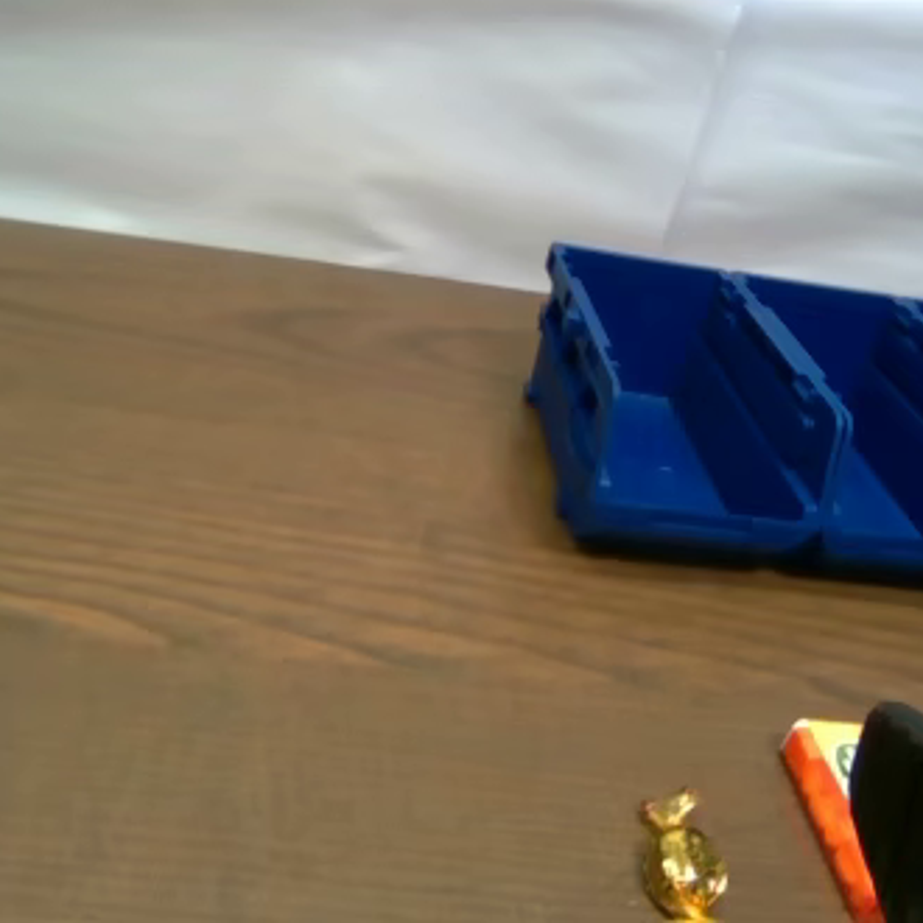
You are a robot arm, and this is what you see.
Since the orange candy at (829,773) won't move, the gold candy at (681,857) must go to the right in the image to meet it.
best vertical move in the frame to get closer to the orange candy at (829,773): down
